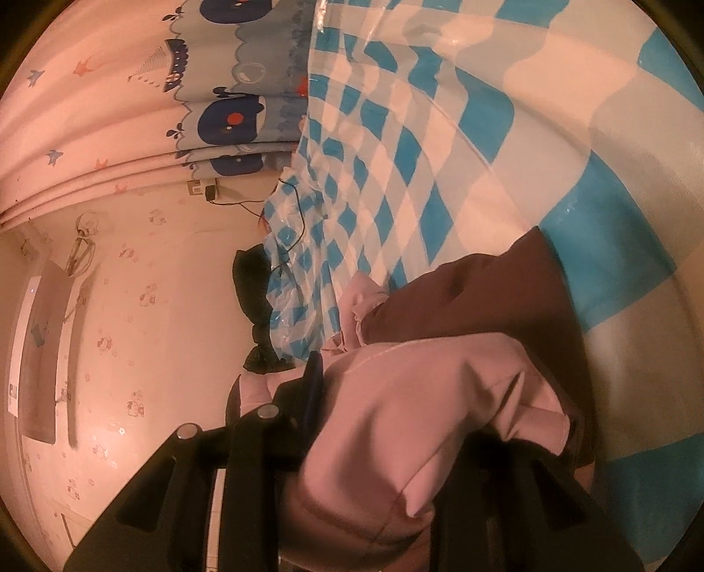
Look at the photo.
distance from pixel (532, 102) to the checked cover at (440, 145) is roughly 117 millimeters
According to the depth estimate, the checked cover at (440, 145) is 204 millimeters from the camera.
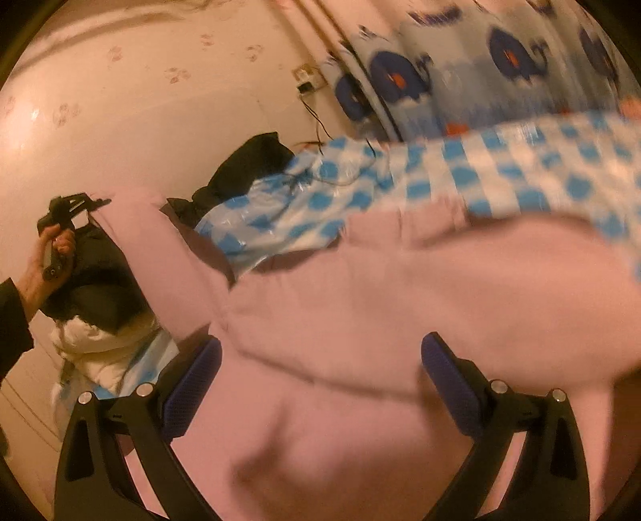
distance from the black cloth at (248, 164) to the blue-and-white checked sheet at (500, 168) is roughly 619 millimeters
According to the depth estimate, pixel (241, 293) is 341 millimeters from the camera.
